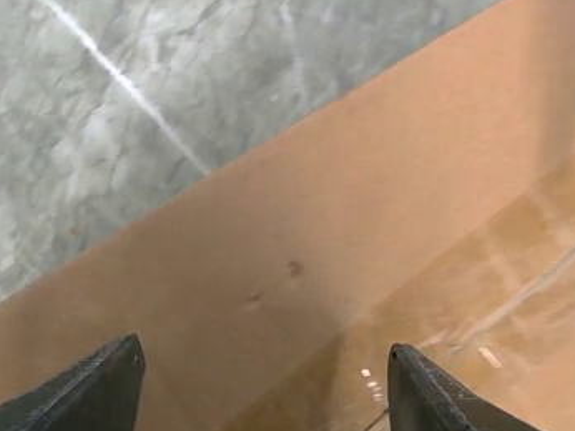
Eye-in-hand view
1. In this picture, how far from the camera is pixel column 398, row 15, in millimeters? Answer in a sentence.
The estimated depth of pixel column 398, row 15 from the camera is 333 millimeters.
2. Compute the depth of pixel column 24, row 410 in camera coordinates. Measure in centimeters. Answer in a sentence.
In this image, the depth of pixel column 24, row 410 is roughly 9.7 centimeters.
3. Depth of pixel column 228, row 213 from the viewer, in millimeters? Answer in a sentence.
Looking through the camera, pixel column 228, row 213 is about 170 millimeters away.
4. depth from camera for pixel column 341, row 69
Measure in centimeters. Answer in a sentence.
Pixel column 341, row 69 sits 31.5 centimeters from the camera.
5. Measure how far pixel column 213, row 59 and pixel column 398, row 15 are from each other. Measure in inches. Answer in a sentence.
The straight-line distance between pixel column 213, row 59 and pixel column 398, row 15 is 3.9 inches.
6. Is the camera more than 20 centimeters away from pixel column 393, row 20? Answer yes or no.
yes
